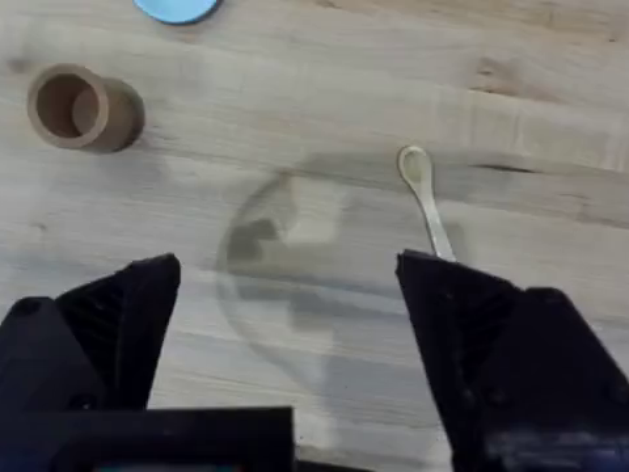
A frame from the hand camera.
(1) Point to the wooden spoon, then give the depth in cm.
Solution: <425, 197>, 40 cm
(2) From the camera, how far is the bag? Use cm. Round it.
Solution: No bag in view, so I can't say.
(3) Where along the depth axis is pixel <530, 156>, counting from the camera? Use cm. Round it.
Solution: Along the camera's viewing axis, pixel <530, 156> is 41 cm out.
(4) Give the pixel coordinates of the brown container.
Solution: <84, 108>
